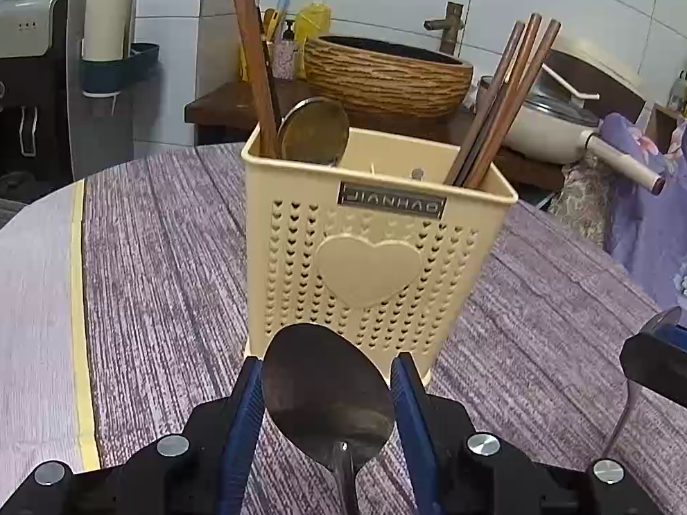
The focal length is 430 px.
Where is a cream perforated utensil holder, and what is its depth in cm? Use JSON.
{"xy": [372, 263], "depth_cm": 22.5}
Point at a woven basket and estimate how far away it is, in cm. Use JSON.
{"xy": [386, 73], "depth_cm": 74.5}
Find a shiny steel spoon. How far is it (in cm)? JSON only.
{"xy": [334, 409], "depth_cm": 10.8}
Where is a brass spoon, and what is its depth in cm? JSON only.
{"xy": [315, 132], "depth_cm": 23.7}
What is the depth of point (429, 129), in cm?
82.9
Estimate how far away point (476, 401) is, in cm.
28.3
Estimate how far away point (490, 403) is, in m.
0.282
